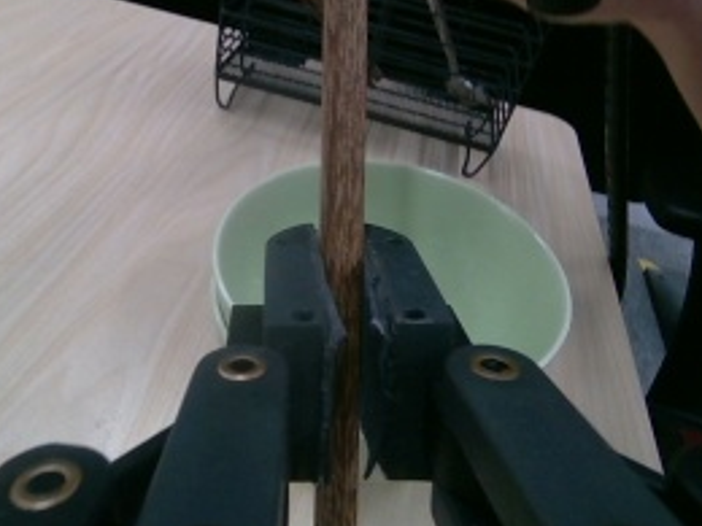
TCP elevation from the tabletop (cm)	13.8
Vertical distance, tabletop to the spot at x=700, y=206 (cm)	2.5
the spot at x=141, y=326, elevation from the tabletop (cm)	0.0
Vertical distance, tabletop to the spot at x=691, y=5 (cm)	17.0
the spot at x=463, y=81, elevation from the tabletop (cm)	5.2
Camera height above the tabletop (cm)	21.4
